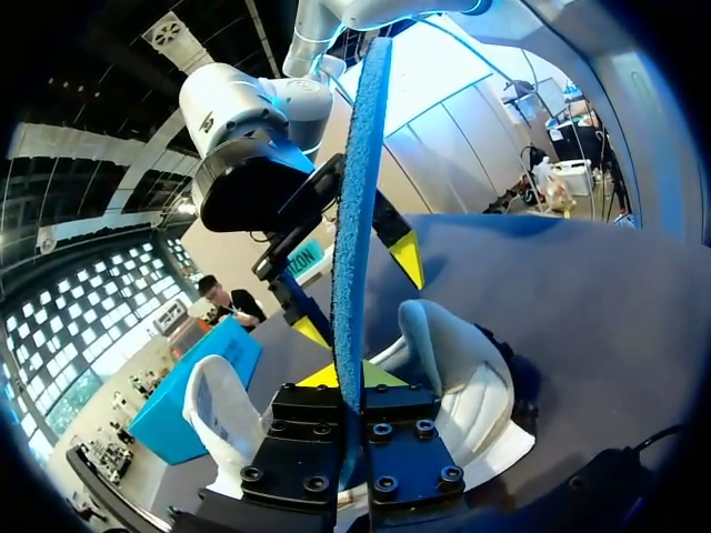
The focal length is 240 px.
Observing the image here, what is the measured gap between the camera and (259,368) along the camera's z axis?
20.24 inches

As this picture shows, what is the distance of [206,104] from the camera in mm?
156

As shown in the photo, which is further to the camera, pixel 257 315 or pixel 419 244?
pixel 257 315

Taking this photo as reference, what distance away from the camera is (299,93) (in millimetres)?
238

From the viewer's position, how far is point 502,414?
0.08 m

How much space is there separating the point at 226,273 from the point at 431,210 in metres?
2.21

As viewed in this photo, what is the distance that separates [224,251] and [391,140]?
198.8cm

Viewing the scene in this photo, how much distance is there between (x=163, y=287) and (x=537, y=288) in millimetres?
7884

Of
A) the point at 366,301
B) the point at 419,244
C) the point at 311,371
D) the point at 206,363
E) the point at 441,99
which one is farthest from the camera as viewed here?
the point at 441,99

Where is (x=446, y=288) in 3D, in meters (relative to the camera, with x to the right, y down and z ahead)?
(0.132, 0.023, 0.318)

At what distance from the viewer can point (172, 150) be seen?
12.446 feet

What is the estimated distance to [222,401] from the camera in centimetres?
10.6

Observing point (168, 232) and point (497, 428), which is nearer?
point (497, 428)

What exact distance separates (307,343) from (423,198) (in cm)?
188.1

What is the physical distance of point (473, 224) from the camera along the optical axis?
0.42m

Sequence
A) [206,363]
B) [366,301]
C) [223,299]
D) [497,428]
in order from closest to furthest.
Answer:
[497,428]
[206,363]
[366,301]
[223,299]

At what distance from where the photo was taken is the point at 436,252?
0.43 metres

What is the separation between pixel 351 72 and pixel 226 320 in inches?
74.16

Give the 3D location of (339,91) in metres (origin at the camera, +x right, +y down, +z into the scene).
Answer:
(-0.120, -1.544, 1.570)

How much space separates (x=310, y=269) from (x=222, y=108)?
4.993 ft

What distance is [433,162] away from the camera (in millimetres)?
1900

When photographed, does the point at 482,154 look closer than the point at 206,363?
No

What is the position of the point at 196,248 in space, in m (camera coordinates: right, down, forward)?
(-1.771, -0.271, 2.210)
